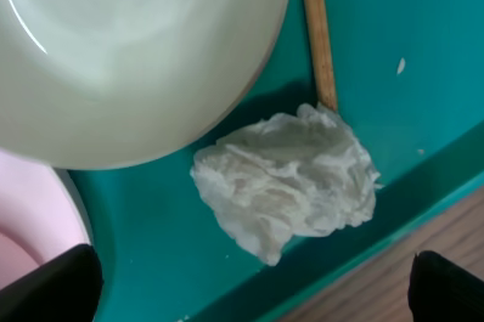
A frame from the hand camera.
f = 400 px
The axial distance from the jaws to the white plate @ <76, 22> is 7.8 centimeters.
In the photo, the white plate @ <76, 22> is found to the left of the gripper.
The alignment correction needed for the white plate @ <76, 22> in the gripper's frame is 6.7 centimeters to the left and 4.3 centimeters up.
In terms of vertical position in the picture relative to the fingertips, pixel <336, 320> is further down.
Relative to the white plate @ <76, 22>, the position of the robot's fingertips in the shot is lower.
